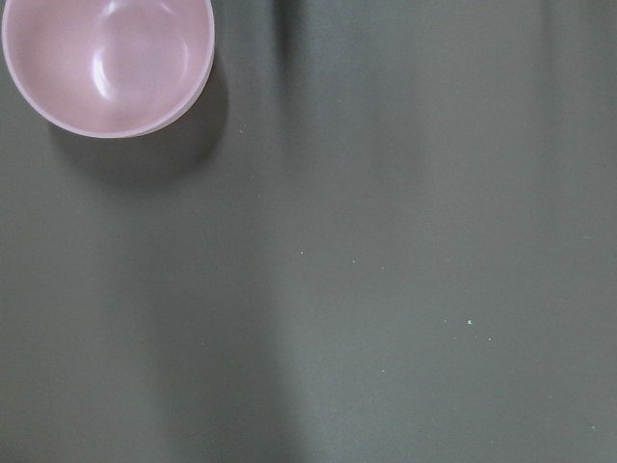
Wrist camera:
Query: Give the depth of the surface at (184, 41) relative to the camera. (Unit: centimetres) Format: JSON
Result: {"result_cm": 33.4}
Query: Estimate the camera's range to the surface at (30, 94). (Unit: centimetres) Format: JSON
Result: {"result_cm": 28.8}
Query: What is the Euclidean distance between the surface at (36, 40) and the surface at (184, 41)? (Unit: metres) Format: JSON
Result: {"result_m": 0.099}
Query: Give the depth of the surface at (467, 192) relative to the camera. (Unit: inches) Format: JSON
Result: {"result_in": 13.3}
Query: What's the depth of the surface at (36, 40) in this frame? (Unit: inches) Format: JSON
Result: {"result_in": 11.9}
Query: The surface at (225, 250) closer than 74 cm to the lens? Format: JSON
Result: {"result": true}
